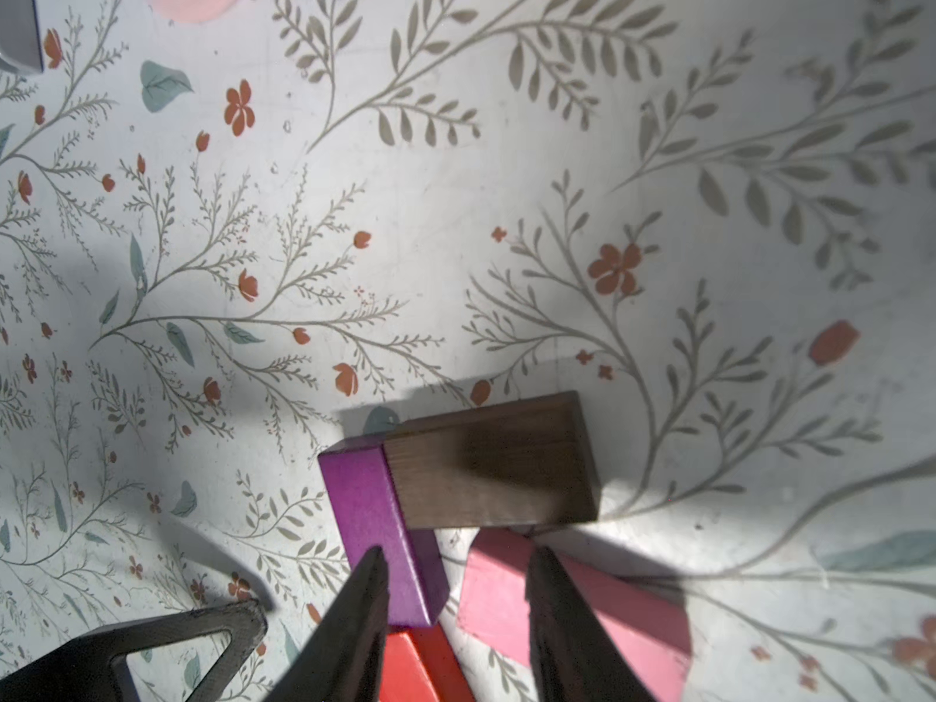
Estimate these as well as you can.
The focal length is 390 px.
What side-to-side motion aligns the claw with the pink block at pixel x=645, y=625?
Right 4.7 centimeters.
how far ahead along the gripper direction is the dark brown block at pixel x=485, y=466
2.1 centimeters.
